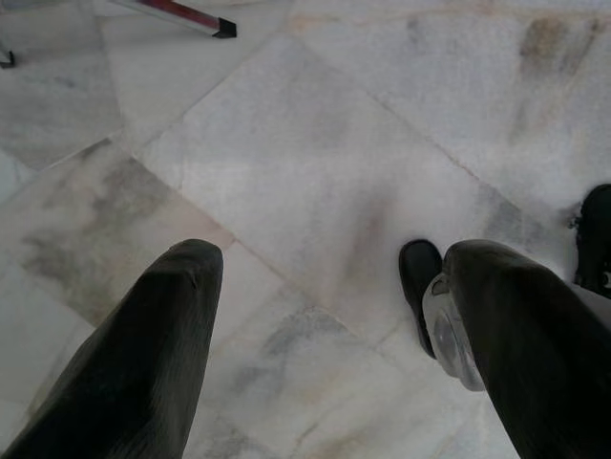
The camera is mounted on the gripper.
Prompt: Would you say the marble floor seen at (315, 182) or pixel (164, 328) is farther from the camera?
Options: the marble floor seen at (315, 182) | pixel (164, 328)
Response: the marble floor seen at (315, 182)

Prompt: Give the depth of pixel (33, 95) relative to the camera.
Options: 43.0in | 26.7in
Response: 26.7in

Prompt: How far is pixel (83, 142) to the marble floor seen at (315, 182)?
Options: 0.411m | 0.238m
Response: 0.411m

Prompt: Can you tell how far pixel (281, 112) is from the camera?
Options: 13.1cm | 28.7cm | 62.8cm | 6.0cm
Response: 62.8cm

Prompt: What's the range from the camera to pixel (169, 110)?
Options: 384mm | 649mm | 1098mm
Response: 649mm

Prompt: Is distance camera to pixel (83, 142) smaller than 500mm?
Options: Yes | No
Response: No

